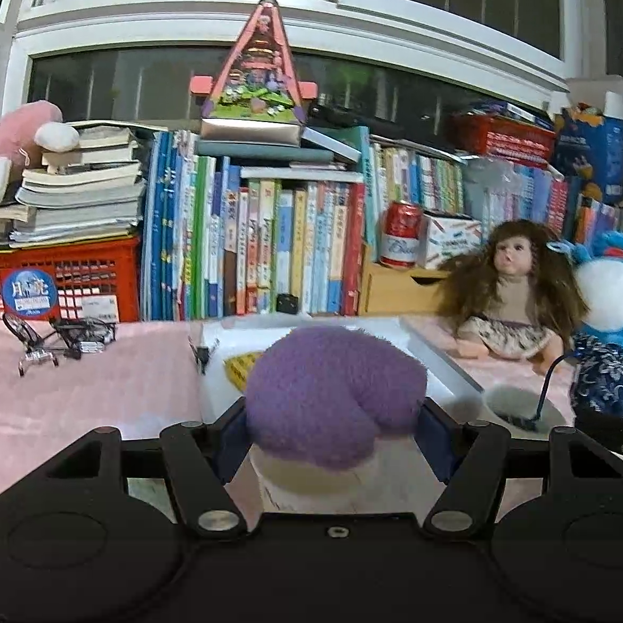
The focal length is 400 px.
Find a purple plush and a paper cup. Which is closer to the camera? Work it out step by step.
Purple plush: at (323, 390), depth ≈ 13.0 cm
Paper cup: at (285, 491), depth ≈ 19.5 cm
Comparison: 13.0 < 19.5
Closer to the camera: purple plush
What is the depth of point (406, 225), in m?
0.652
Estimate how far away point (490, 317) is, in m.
0.610
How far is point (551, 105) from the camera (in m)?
0.803
